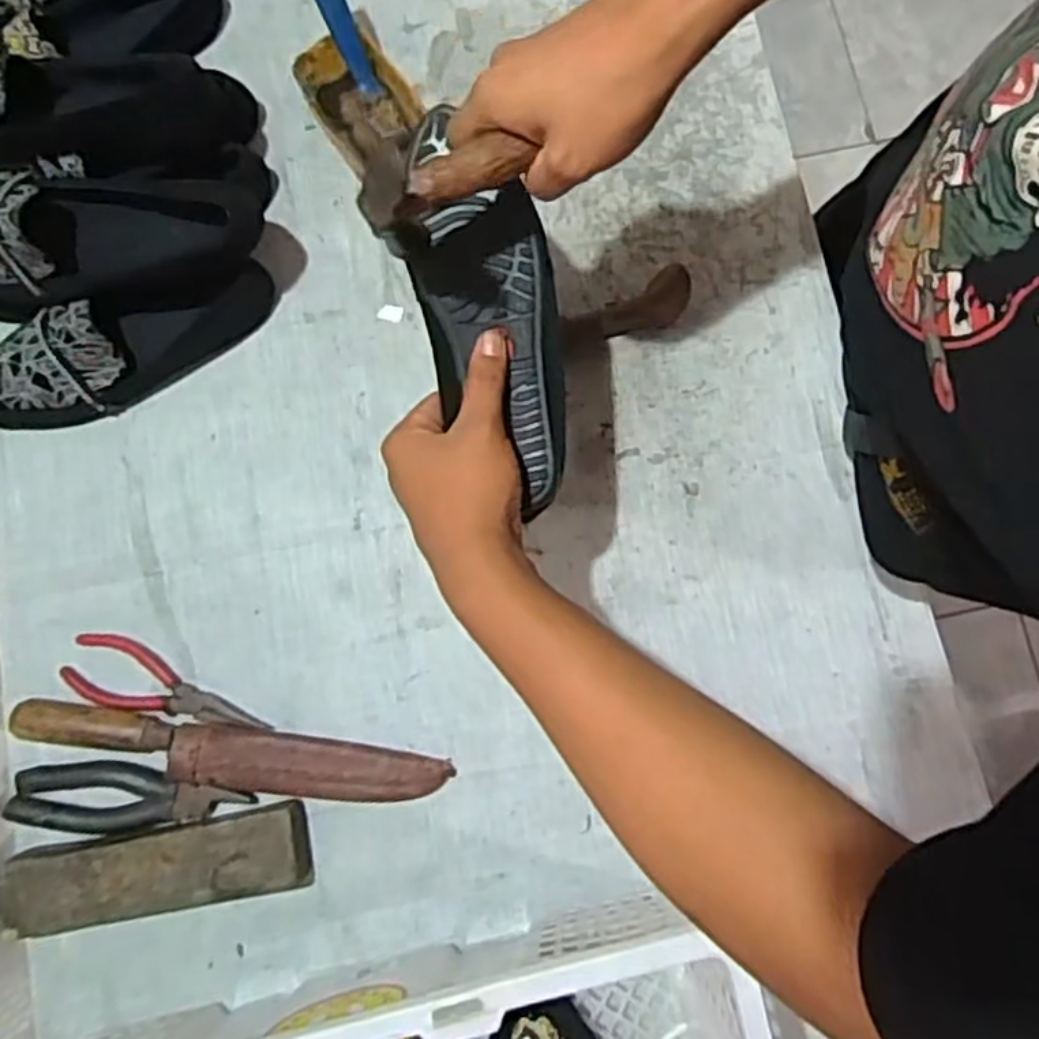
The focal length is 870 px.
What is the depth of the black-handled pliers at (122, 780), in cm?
61.5
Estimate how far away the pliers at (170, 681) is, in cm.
63.3
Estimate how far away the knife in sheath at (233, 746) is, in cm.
61.6
